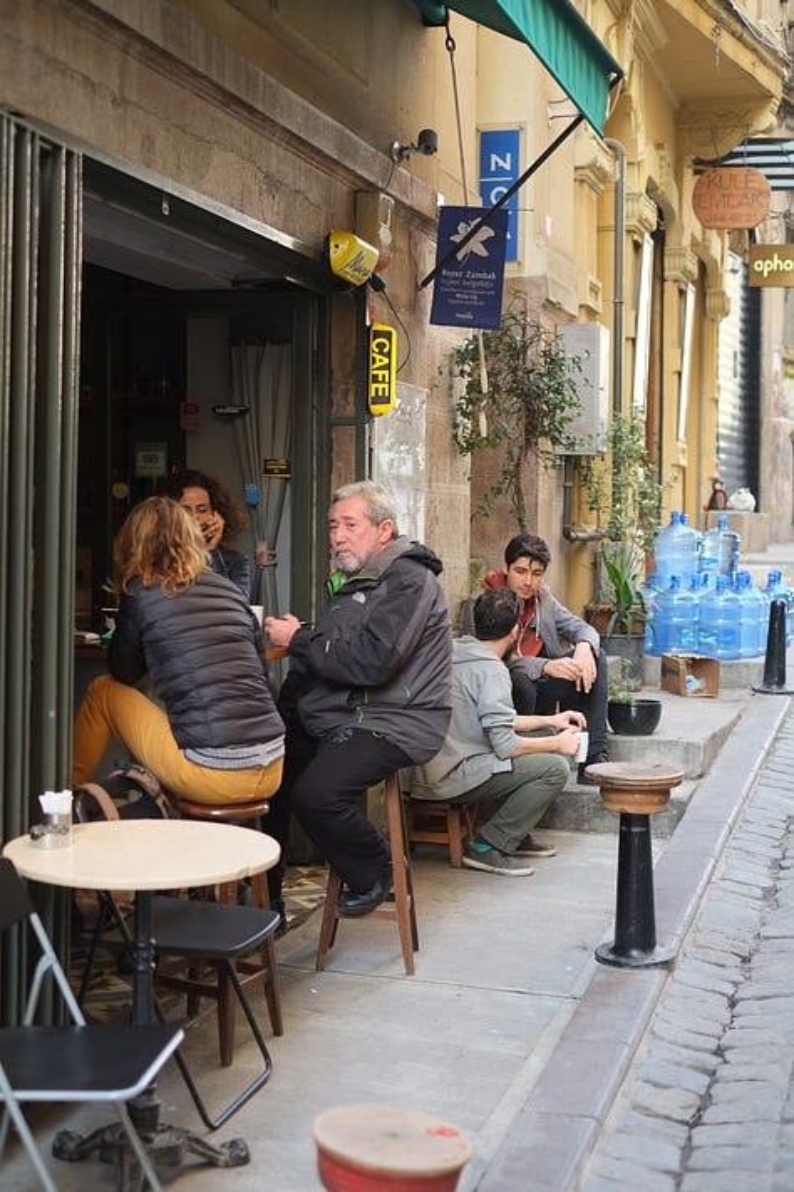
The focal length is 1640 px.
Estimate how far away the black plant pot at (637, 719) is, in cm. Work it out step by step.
Edges: (607, 717), (660, 717)
Actual size ≈ 30.2 cm
Size in pixels = 660 - 607 = 53 px
Distance from the camera = focal length · actual size / size in pixels = 1640 · 30.2 / 53 = 934.5 cm
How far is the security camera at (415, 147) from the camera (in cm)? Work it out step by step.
Edges: (389, 151), (438, 140)
Actual size ≈ 25.4 cm
Size in pixels = √((438 - 389)² + (151 - 140)²) = 50 px
Distance from the camera = focal length · actual size / size in pixels = 1640 · 25.4 / 50 = 833.1 cm
